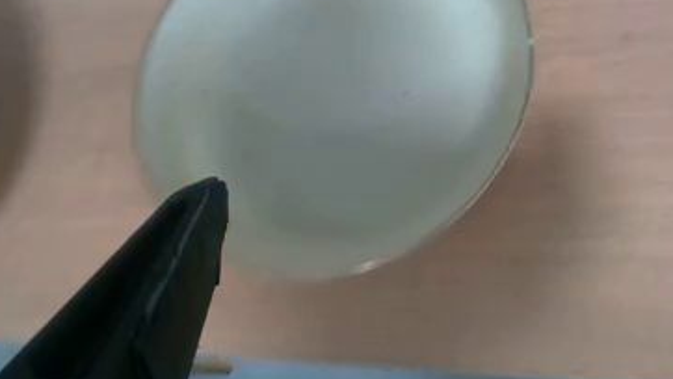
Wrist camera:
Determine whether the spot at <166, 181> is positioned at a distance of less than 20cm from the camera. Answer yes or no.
No.
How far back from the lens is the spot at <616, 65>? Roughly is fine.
Around 21cm.
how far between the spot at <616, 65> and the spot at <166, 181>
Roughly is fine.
Around 18cm.
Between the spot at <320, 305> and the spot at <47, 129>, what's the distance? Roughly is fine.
Around 16cm.
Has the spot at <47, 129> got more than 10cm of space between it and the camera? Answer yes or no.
Yes.
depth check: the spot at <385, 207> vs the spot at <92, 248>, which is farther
The spot at <92, 248>.
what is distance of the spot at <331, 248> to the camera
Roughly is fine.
Around 22cm.
